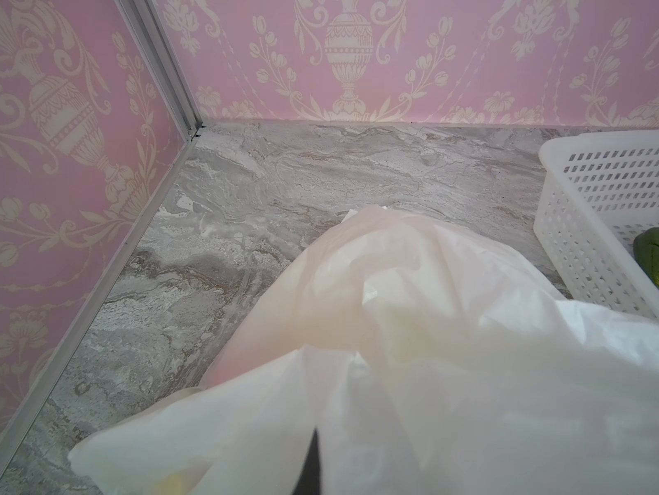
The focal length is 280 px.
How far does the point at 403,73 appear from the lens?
0.482m

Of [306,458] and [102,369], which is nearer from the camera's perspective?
[306,458]

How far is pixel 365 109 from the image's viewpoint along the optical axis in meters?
0.539

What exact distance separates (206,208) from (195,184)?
0.058 m

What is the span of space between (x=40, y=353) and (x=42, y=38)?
0.339 m

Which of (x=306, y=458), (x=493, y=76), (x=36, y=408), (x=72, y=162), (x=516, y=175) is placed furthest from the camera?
(x=493, y=76)

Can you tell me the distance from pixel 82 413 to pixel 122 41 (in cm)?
47.2

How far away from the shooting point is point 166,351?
302 mm

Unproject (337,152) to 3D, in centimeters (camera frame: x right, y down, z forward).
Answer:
(1.5, -15.5, 47.9)

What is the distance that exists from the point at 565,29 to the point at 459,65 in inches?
6.10

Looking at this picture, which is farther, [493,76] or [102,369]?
[493,76]

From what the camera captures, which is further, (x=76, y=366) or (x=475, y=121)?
(x=475, y=121)

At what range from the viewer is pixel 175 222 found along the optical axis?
40.5 centimetres

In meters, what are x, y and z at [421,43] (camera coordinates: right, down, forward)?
(0.153, -0.312, 0.444)

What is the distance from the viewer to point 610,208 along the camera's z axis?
1.129 feet

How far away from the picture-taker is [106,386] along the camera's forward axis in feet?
0.938

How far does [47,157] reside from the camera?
341 mm

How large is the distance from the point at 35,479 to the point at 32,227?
0.773 feet

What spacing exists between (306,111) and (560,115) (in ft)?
1.611

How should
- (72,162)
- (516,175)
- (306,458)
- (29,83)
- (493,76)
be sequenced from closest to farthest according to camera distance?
(306,458)
(29,83)
(72,162)
(516,175)
(493,76)

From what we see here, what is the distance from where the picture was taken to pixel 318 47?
46.6cm

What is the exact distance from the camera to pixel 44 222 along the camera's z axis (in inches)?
13.45

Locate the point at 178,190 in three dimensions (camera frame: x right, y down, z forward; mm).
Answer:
(-233, -83, 442)
